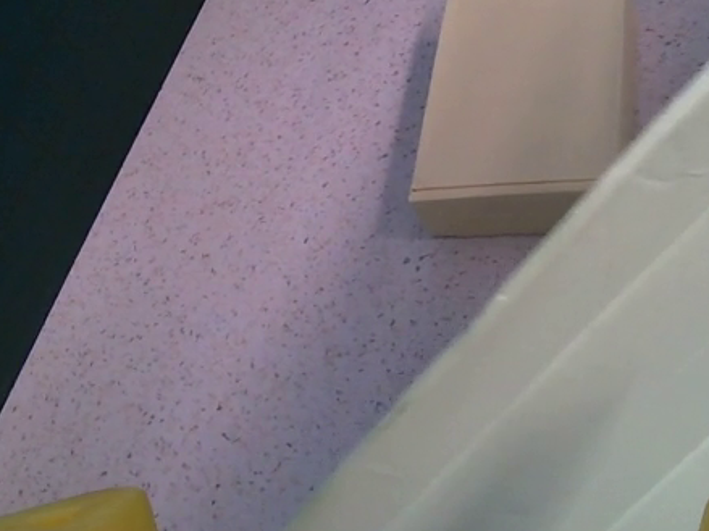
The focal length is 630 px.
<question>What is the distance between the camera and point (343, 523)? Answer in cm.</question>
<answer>12.1 cm</answer>
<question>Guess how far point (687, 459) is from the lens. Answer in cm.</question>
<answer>18.0 cm</answer>
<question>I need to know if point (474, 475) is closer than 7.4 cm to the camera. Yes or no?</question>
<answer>no</answer>
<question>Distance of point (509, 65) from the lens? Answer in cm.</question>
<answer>33.3 cm</answer>
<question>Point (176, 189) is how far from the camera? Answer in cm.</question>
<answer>45.9 cm</answer>
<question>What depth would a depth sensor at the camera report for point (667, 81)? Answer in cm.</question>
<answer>33.7 cm</answer>
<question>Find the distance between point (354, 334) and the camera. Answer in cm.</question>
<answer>34.7 cm</answer>
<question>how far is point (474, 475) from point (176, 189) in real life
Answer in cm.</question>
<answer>37.3 cm</answer>
